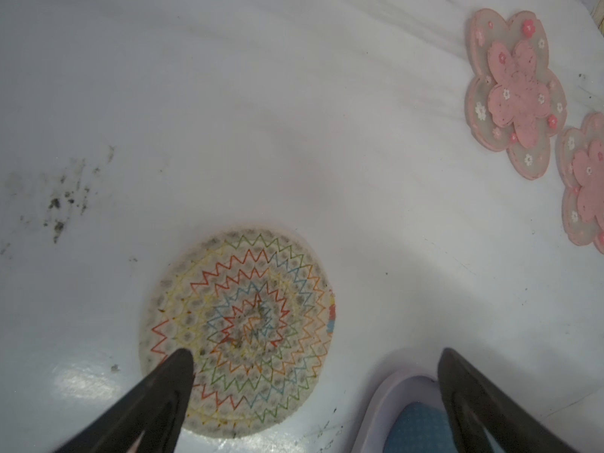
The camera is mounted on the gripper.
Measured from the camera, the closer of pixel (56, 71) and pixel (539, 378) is pixel (56, 71).
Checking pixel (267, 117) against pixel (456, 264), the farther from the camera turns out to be pixel (456, 264).
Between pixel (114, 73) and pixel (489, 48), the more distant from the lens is pixel (489, 48).
